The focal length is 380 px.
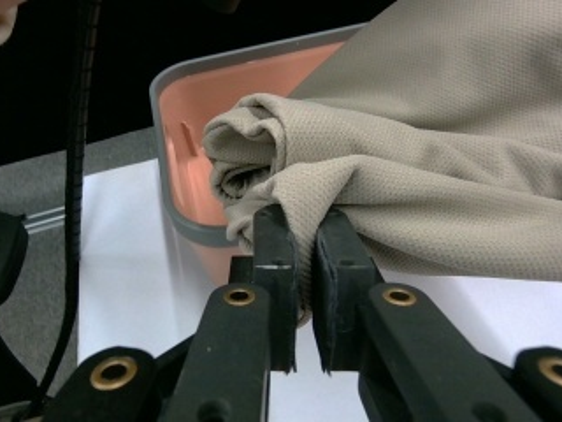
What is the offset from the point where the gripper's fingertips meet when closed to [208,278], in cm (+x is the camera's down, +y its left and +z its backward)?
(4.5, 6.0, -17.6)

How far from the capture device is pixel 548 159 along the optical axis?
0.110 metres

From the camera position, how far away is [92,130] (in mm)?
1252

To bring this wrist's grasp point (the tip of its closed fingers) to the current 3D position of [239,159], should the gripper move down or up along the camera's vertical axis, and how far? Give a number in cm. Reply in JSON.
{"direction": "up", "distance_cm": 2.4}

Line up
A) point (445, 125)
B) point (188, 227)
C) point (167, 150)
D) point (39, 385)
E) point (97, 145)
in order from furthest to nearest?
point (97, 145), point (39, 385), point (167, 150), point (188, 227), point (445, 125)

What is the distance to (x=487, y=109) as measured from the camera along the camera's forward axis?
12.8 cm

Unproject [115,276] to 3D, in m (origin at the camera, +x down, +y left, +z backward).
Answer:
(0.052, 0.131, -0.294)

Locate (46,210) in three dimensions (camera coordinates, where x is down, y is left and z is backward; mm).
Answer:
(-3, 795, -1253)

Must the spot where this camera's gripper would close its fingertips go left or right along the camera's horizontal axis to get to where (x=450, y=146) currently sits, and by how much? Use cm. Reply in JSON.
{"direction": "right", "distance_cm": 4.7}

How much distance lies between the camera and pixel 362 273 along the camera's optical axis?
0.250ft

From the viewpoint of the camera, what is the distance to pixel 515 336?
24.5 cm

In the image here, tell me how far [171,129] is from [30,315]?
3.155 ft

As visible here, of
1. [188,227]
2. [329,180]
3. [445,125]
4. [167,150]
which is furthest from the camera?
[167,150]

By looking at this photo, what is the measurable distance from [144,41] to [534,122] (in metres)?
1.145

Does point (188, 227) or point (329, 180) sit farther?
point (188, 227)

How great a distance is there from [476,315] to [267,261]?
0.747ft

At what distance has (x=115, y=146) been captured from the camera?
1.393m

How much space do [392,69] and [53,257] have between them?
1.234 metres

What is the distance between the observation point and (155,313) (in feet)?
0.889

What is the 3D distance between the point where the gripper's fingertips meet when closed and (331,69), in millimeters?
80

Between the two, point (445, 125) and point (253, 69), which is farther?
point (253, 69)

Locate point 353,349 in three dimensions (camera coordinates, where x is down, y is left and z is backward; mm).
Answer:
(28, -15, -78)

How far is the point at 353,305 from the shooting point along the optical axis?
76 mm

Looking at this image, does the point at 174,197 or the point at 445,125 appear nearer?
the point at 445,125

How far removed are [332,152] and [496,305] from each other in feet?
0.685

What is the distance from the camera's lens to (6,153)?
1.221 m

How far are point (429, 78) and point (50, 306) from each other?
45.52 inches
